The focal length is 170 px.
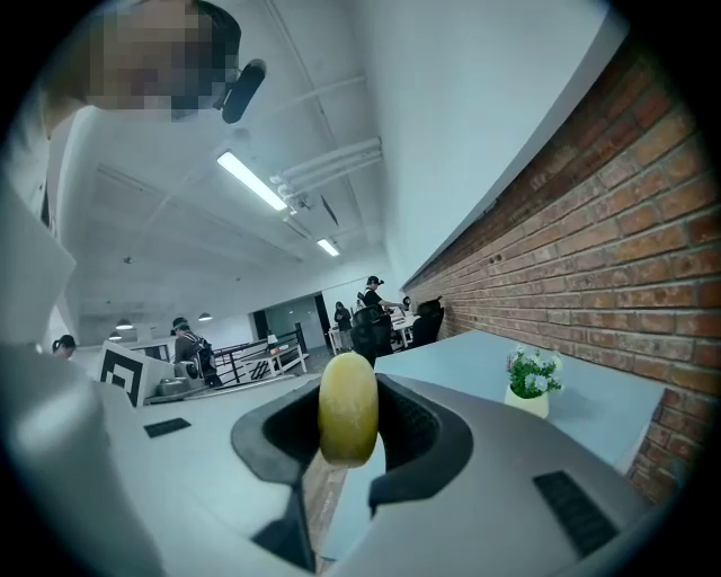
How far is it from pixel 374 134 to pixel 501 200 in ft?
5.809

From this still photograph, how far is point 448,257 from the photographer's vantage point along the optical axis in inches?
52.76

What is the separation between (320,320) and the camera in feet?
17.268

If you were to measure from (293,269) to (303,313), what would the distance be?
1.457m

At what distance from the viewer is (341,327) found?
451.4 cm

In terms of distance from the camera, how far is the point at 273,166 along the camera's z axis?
1.832 metres

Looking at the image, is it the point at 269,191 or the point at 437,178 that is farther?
the point at 269,191

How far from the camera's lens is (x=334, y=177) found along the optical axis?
181.2 centimetres

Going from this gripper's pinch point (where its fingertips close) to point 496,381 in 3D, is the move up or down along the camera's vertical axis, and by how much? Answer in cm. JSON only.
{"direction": "down", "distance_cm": 28.0}

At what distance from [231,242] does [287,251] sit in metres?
1.717

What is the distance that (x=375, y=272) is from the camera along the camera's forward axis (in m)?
5.035

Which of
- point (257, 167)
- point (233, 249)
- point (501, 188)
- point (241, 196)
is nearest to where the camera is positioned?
point (501, 188)

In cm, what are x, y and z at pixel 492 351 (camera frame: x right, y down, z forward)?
(68.5, 31.0, 70.7)

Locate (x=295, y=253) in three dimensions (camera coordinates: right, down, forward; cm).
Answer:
(-194.6, -115.8, 506.5)

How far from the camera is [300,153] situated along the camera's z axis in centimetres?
178.0

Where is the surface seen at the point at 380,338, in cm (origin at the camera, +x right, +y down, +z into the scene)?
(21.3, 47.0, 160.0)

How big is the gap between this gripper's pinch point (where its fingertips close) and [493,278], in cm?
103.5

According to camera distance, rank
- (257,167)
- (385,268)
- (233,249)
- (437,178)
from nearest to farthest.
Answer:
(437,178) < (257,167) < (233,249) < (385,268)

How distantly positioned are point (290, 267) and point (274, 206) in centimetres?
329.7

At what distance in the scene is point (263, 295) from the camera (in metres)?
5.243

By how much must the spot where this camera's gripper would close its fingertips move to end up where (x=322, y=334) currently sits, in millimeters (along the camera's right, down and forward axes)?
(-1118, 1348, 5146)

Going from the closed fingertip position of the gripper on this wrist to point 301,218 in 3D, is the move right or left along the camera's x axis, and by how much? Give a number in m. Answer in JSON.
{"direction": "left", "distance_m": 0.920}

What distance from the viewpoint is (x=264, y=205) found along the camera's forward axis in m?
2.648

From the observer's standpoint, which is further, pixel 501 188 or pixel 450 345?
pixel 450 345

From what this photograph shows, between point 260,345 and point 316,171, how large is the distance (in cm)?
405.7

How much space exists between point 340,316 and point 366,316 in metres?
3.053

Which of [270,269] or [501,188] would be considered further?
[270,269]
